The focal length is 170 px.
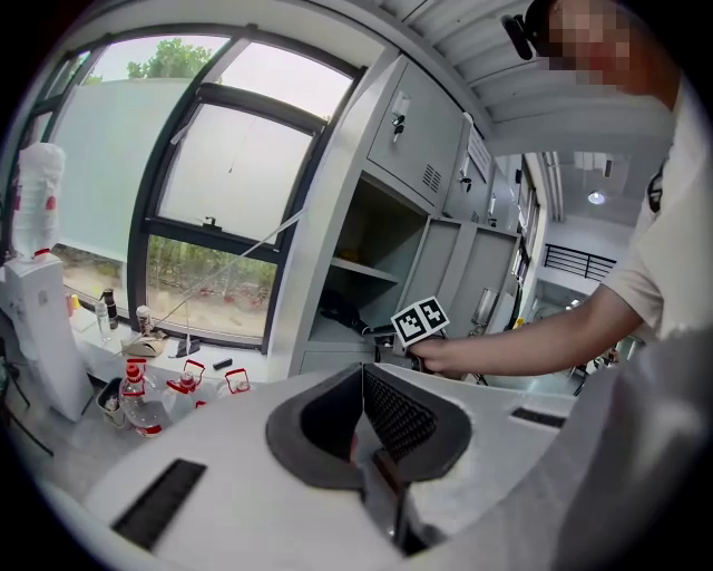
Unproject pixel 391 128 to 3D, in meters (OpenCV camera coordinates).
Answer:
(0.081, -0.382, 0.326)

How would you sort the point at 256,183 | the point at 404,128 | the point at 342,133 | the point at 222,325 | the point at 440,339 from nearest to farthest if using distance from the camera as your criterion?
1. the point at 440,339
2. the point at 404,128
3. the point at 342,133
4. the point at 256,183
5. the point at 222,325

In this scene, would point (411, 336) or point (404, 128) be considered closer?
point (411, 336)

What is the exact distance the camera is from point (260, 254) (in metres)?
0.867

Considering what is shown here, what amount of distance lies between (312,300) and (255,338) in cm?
97.1

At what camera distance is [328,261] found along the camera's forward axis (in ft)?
1.169

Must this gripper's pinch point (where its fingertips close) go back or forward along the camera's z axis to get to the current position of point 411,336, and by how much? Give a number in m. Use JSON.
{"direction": "forward", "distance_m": 0.186}

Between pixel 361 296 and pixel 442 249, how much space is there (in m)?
0.384

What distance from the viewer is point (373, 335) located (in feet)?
1.252

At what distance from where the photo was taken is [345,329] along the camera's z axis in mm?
526

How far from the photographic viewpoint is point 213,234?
72.6cm

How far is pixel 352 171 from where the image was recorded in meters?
0.323

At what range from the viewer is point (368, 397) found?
9.7cm

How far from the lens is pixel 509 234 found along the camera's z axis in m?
0.319

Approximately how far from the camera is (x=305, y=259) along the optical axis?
0.446 meters

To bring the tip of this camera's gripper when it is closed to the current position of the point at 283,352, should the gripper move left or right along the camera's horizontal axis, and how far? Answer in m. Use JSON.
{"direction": "left", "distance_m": 0.240}

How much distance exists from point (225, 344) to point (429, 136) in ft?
4.775

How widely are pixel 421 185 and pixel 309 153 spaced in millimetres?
789

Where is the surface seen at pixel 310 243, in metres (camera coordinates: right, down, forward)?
(-0.132, -0.107, 0.442)

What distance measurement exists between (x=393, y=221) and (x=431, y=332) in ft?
1.554

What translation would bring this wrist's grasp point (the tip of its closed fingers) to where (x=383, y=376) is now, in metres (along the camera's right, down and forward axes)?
(0.006, 0.000, -0.021)

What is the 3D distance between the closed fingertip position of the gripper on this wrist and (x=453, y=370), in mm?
251

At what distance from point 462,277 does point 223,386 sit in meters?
1.095

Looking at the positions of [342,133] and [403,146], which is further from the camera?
[342,133]

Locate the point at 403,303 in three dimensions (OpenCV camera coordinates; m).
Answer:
(0.136, 0.064, 0.497)

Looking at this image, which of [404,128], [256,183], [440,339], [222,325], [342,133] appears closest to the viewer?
[440,339]

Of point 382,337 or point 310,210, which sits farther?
point 310,210
